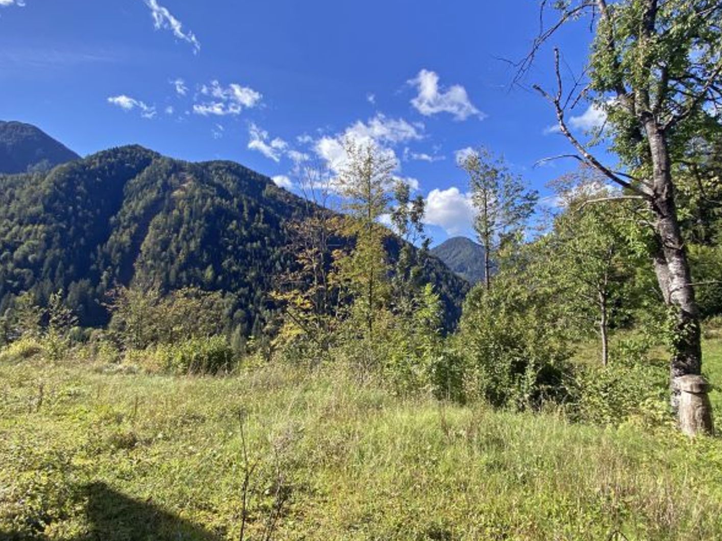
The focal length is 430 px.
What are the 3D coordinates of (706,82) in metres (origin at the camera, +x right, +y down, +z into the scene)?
(5.03, -2.73, 6.17)

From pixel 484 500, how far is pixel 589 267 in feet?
42.5

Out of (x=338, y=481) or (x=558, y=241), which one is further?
(x=558, y=241)

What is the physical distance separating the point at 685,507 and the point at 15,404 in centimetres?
762

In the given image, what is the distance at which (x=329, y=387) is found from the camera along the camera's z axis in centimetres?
712

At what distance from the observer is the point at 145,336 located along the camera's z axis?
20938 millimetres

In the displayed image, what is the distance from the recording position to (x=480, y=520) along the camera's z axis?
314 cm

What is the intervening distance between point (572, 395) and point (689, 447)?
4469 millimetres

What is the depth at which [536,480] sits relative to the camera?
11.9 ft

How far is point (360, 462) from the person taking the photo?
13.7ft

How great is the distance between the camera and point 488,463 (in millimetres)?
4036

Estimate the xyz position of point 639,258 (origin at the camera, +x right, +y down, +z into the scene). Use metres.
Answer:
(5.43, -0.23, 8.30)

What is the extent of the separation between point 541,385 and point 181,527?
6.90 meters

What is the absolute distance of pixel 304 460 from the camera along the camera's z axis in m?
4.18

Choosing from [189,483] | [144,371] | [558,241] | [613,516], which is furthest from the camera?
[558,241]

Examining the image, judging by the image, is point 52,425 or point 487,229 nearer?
point 52,425

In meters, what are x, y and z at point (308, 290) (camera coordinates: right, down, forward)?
(-1.97, 0.78, 16.18)

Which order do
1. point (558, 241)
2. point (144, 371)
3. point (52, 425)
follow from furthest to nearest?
point (558, 241)
point (144, 371)
point (52, 425)

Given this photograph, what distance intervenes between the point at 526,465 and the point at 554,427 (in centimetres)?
146

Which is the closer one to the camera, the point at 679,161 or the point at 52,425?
the point at 52,425

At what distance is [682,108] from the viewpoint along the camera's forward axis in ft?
22.1

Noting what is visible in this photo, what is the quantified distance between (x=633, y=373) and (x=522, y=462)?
462 cm

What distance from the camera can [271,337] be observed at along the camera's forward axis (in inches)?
755
